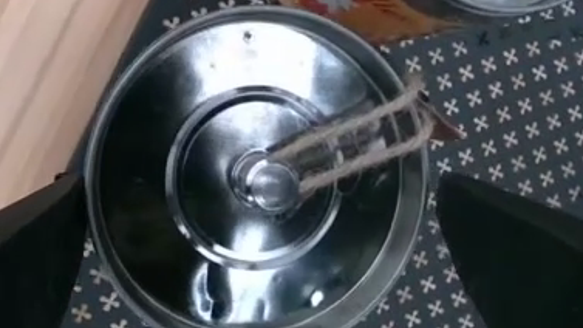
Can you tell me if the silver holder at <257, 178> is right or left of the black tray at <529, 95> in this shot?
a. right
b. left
b. left
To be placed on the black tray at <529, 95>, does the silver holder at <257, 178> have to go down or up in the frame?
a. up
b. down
a. up
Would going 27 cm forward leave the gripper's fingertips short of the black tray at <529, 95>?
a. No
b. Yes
a. No
